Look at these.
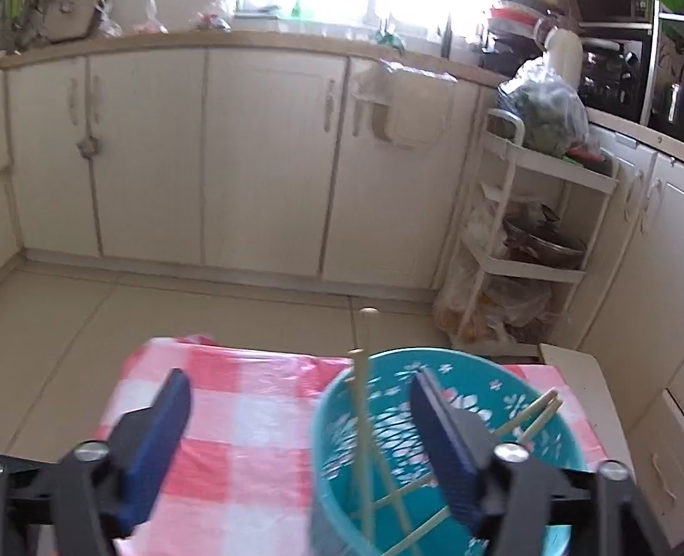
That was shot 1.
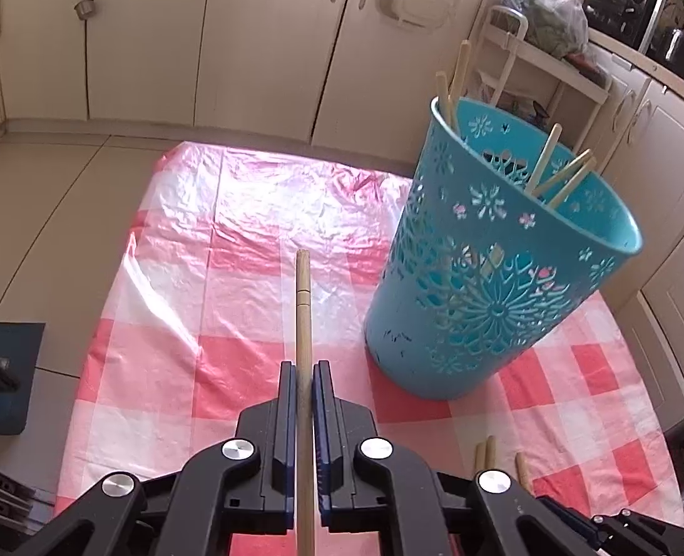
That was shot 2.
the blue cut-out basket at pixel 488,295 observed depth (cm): 16.9
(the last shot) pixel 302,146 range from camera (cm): 117.0
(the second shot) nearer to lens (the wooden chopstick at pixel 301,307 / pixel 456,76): wooden chopstick at pixel 301,307
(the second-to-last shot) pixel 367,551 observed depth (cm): 10.4
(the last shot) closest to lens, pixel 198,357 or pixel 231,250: pixel 198,357
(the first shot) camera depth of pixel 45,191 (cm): 96.1
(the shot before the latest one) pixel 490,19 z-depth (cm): 107.7
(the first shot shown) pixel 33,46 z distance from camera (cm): 94.8
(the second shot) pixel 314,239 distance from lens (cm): 31.7
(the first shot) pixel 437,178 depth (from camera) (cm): 104.4
